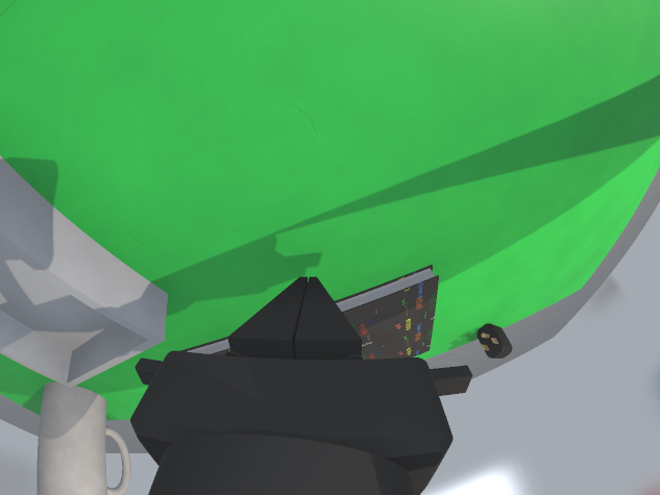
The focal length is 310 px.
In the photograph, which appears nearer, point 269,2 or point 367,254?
point 269,2

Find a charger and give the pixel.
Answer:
(498, 340)

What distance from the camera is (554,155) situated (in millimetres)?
144

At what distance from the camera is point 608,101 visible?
0.397 ft

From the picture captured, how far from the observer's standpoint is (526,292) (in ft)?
0.903

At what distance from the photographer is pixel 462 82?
10.2 centimetres

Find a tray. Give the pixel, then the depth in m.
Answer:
(50, 313), 0.124 m

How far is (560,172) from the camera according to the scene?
6.13 inches

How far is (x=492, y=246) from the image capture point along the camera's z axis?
0.627 ft

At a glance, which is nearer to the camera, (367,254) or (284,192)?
(284,192)

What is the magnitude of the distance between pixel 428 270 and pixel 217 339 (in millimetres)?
141

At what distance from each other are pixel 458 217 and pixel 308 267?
0.086 metres

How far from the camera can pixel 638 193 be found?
0.711 feet

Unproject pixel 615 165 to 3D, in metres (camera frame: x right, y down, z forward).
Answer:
(0.233, -0.067, 0.168)

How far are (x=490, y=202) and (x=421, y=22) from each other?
0.359ft

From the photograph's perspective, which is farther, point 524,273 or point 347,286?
point 524,273

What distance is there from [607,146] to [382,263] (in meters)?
0.191

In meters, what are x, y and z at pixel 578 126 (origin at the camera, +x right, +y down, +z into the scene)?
(0.147, -0.072, 0.131)

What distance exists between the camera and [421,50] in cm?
9.0

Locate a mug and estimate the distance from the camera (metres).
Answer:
(76, 445), 0.158 metres
